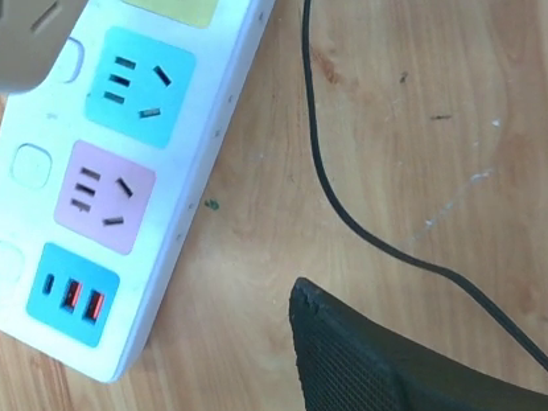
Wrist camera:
The nearer to the camera, of point (89, 124) and point (184, 294), is point (89, 124).
In this image, the depth of point (112, 27) is roughly 19 centimeters.
From where the picture was taken, point (411, 45) is about 21 centimeters away.
Measured in 3D, the distance from point (147, 123) to point (89, 124) is 2 centimeters.
The photo places point (464, 375) at a depth of 9 centimeters.
